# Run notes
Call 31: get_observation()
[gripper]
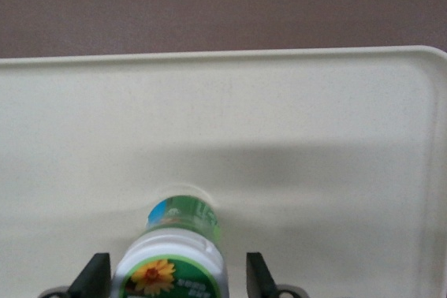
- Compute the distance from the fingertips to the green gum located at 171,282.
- 1.0 inches.
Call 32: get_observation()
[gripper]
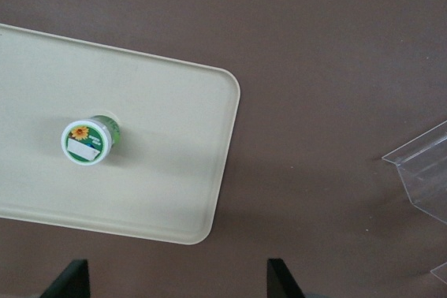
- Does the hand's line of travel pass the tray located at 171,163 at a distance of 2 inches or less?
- Yes.
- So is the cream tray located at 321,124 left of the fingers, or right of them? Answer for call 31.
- Right.
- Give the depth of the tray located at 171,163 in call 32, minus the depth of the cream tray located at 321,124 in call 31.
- 9.7 inches.
